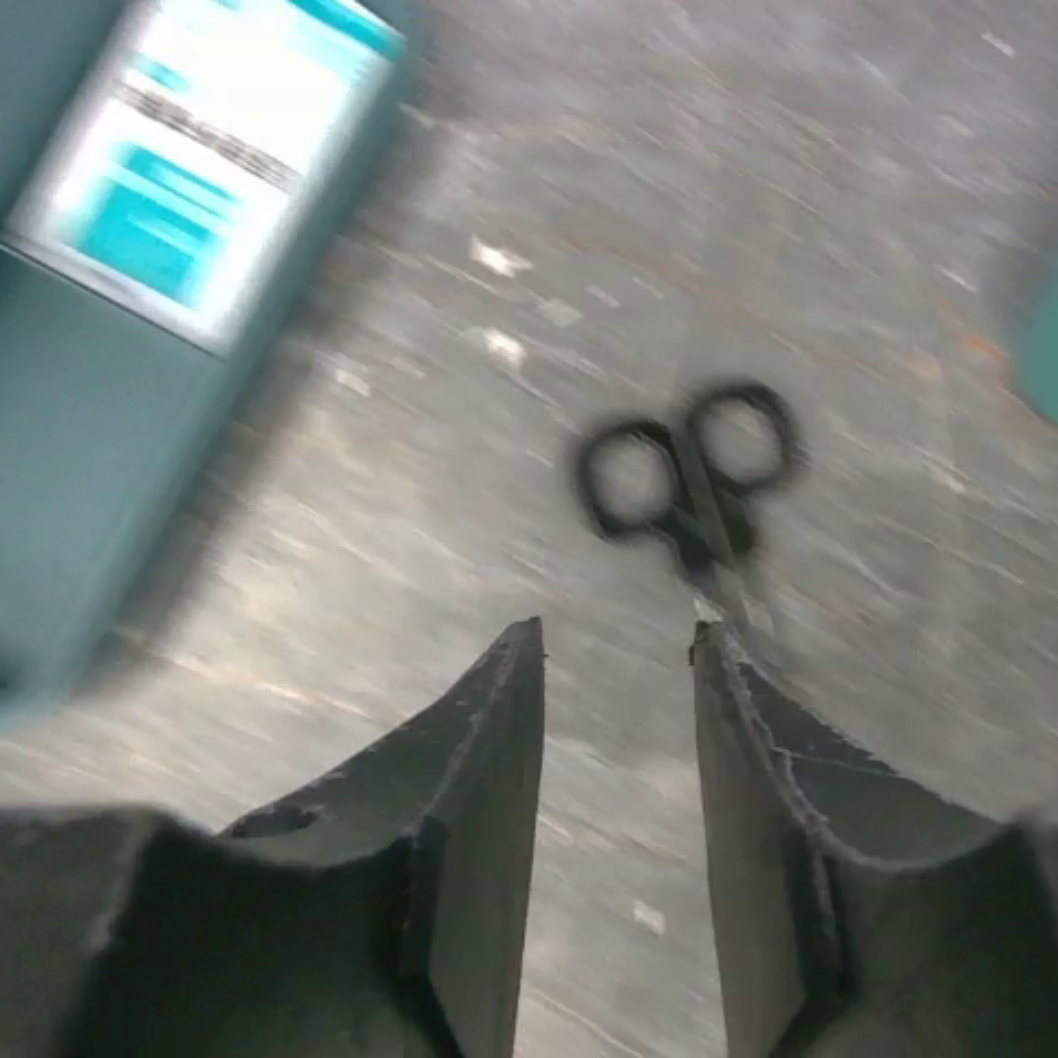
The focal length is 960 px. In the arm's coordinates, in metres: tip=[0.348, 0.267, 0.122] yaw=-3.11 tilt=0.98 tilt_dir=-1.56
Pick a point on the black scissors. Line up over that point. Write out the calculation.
Black scissors: pixel (699, 519)
Going straight down, the gripper lands at: (608, 630)
Error right in the picture ~ 0.025 m
Error up in the picture ~ 0.029 m
Picture right, in the arm's axes = (cos(yaw), sin(yaw)) = (cos(-3.11), sin(-3.11)) = (-1.000, -0.032)
Picture up, in the arm's axes = (-sin(yaw), cos(yaw)) = (0.032, -1.000)
Move = error right * picture right + error up * picture up = 0.025 * (-1.000, -0.032) + 0.029 * (0.032, -1.000) = (-0.024, -0.030) m
Target = tip + move = (0.348, 0.267) + (-0.024, -0.030) = (0.324, 0.237) m
Length of the move = sqrt((-0.024)**2 + (-0.030)**2) = 0.038 m
Already lined up (within 0.02 m)? 0.038 >= 0.02, so no
